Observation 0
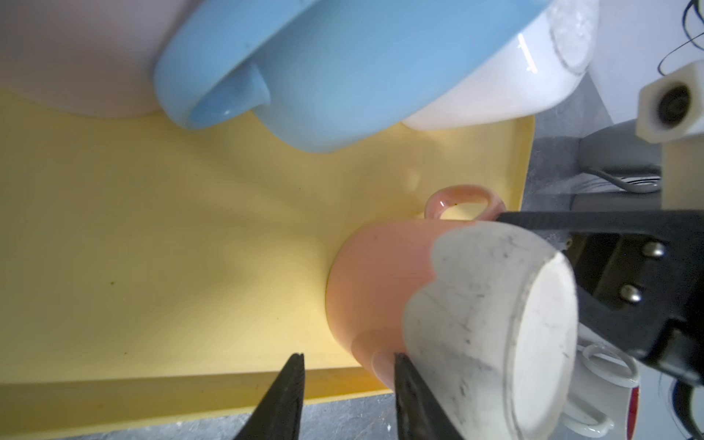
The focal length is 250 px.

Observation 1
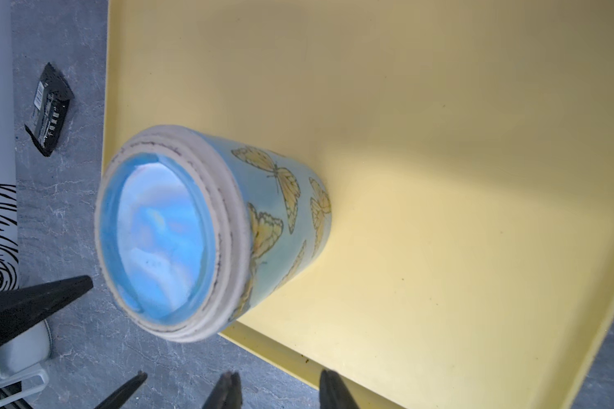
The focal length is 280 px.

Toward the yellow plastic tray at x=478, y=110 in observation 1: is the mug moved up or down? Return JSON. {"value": "up"}
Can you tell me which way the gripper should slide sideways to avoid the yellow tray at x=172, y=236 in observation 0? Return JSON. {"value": "right"}
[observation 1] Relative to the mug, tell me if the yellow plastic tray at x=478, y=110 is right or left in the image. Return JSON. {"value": "right"}
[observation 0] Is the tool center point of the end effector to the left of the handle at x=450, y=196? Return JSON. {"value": true}
